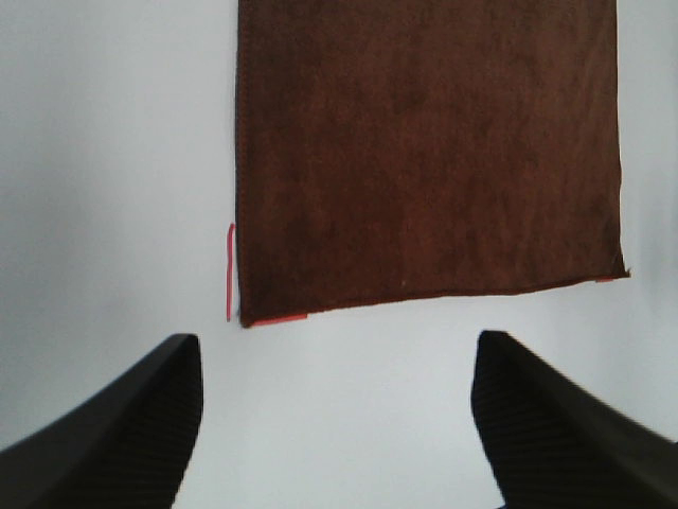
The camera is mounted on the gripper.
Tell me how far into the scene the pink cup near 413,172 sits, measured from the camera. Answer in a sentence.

There isn't a pink cup in this view.

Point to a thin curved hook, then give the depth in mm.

There isn't a thin curved hook in this view.

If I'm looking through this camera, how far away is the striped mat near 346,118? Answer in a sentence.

The camera can't see the striped mat from here.

Depth of the towel near 424,148 from the viewer? Tell me briefly.

About 281 mm.

